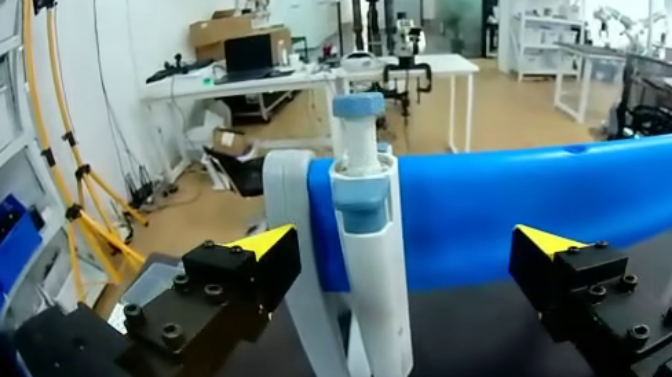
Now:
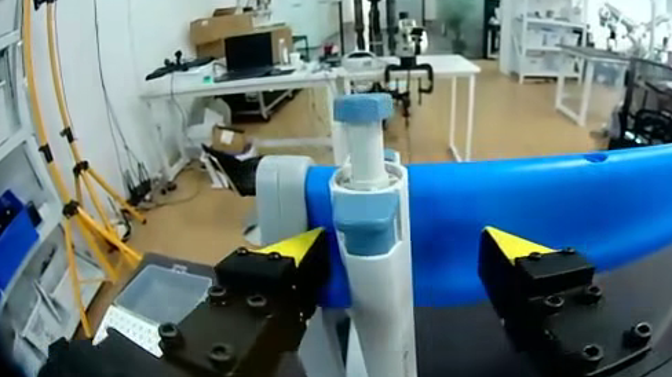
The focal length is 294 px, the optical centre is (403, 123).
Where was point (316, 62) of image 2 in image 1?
[315, 63]
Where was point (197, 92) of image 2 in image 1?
[197, 95]
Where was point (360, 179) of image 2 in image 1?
[355, 167]
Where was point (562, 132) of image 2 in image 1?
[561, 129]
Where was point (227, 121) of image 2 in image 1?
[228, 123]
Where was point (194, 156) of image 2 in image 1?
[195, 158]
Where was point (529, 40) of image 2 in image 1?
[527, 38]
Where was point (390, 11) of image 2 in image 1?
[388, 11]
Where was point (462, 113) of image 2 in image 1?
[461, 112]
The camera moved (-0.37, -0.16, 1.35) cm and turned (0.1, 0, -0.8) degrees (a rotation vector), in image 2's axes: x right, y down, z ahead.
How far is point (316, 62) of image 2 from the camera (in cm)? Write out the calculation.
In image 1: (315, 63)
Lens distortion: small
Without the rotation = (315, 63) rotated by (-0.1, 0, 0.8) degrees = (316, 62)
Parallax in x = 316 - 316 = 0 px, too small to triangulate
Depth by eye ≈ 177.6 cm
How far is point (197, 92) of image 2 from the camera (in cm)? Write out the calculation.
In image 1: (197, 95)
Lens distortion: too large to triangulate
Depth by eye ≈ 146.3 cm
